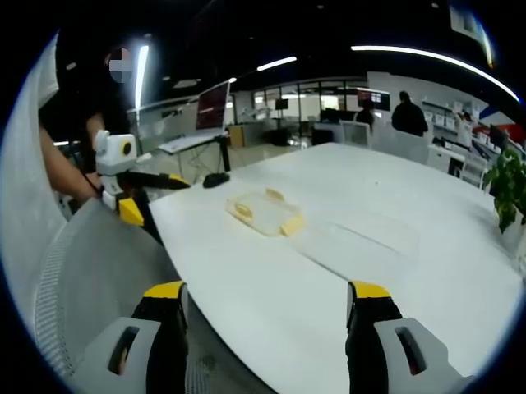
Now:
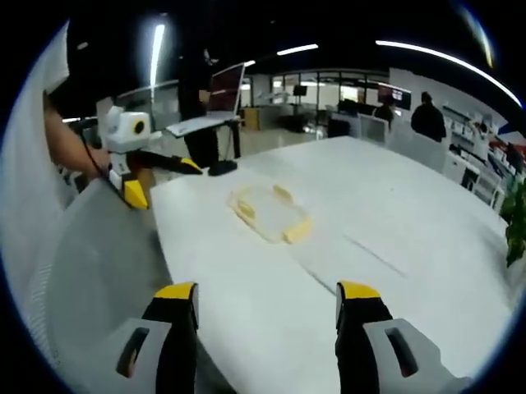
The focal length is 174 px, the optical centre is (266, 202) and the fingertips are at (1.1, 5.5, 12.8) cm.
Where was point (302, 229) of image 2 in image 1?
[297, 223]
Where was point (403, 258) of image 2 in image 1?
[397, 240]
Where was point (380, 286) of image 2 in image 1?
[379, 266]
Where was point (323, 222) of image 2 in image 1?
[315, 216]
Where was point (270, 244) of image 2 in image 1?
[269, 238]
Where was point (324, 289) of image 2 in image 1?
[324, 270]
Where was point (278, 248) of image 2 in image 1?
[276, 241]
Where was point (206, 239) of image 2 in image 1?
[209, 240]
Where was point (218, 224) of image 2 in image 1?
[218, 227]
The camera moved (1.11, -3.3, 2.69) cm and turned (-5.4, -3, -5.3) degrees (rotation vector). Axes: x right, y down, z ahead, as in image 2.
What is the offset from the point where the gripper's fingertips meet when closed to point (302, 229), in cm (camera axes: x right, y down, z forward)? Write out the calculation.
Match in image 1: (297, 223)
Lens distortion: small
Without the rotation = (297, 223) rotated by (5.4, 3, 5.3) degrees = (305, 210)
Parallax in y = 210 - 229 = -19 px
Pixels from centre = 210 - 202 = 8 px
Depth = (focal length × move down - pixels from centre × move ahead) / parallax = (174 × (-3.3) - 8 × 2.69) / (-19) = (-574.2 - 21.52) / (-19) = -595.72 / (-19) = 31.4 cm
Right of the camera ≈ 6.7 cm
Down from the camera ≈ 5.0 cm
From the fingertips = (right, down, depth) - fingertips = (6.7, 5.0, 31.4) - (1.1, 5.5, 12.8) = (5.6, -0.5, 18.6) cm
Is that point where the fingertips would close? no
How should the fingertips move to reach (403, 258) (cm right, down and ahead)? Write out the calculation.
Match in image 1: (397, 240)
Lens distortion: too large to triangulate
Depth ≈ 23.1 cm
Right of the camera ≈ 25.0 cm
Down from the camera ≈ 10.2 cm
From the fingertips = (right, down, depth) - fingertips = (25.0, 10.2, 23.1) - (1.1, 5.5, 12.8) = (23.9, 4.7, 10.3) cm
Is that point where the fingertips would close? no
